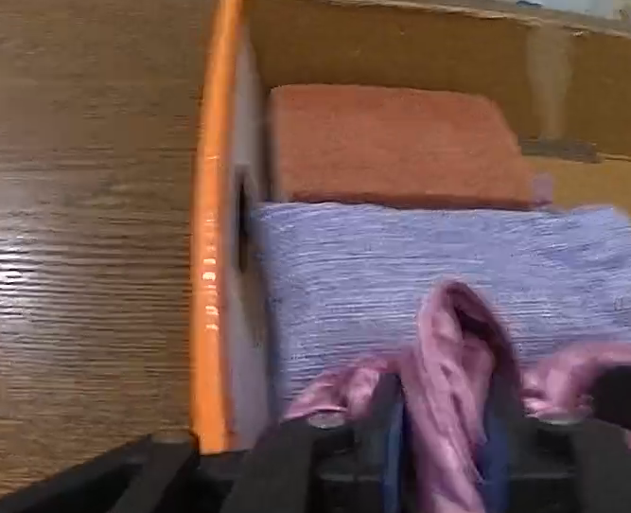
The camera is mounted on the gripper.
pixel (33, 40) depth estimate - 35 cm
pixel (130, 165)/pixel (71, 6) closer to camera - pixel (130, 165)
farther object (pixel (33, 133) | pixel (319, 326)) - pixel (33, 133)
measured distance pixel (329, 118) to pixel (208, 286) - 13 cm
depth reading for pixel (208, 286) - 16 cm
